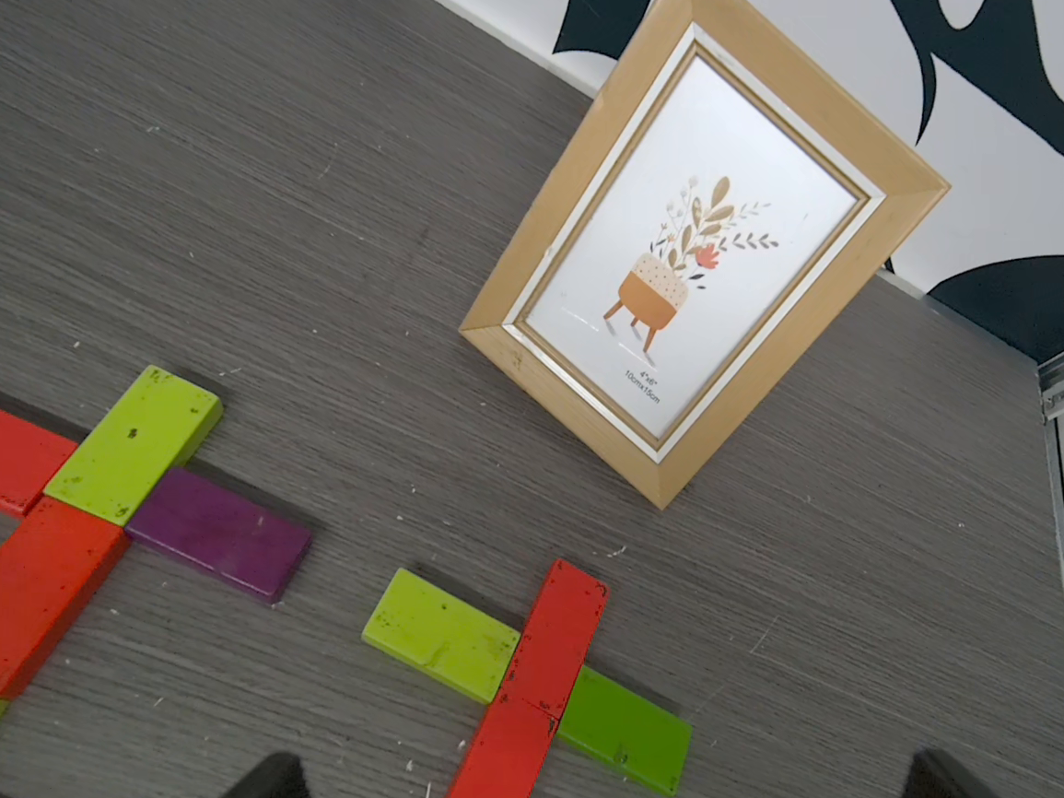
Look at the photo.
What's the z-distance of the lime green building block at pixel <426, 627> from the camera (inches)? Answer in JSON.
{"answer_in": 10.2}
